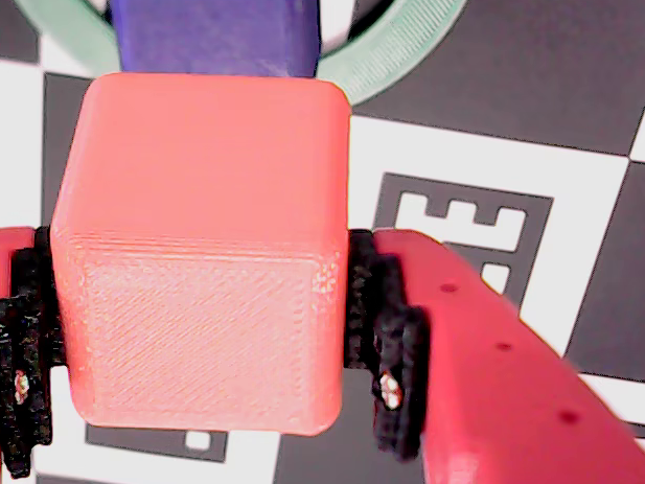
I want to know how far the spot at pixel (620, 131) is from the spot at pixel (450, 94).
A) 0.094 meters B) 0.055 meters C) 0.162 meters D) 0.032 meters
D
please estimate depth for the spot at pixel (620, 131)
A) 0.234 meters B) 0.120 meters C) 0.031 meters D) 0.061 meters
B
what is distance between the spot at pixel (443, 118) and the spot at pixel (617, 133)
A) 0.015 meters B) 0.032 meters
B
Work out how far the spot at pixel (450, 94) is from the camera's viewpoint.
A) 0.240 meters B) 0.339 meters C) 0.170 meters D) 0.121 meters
D
